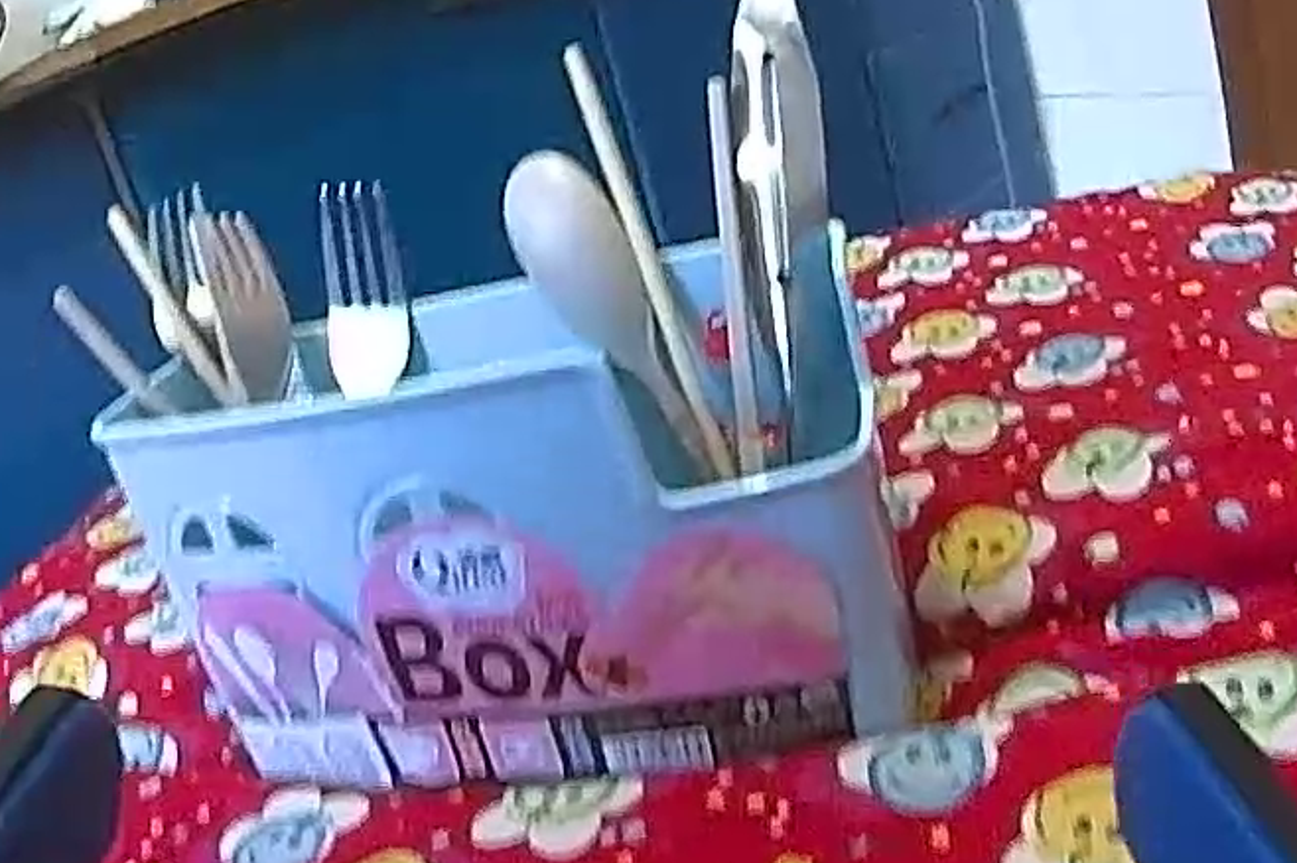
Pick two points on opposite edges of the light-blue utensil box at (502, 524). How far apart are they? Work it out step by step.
True size ≈ 12.8 cm
Endpoints: (464, 292), (545, 778)
Apparent size = √((545 − 464)² + (778 − 292)²) = 493 px
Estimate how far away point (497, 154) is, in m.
1.03
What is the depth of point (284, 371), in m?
0.34
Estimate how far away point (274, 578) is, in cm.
28.8
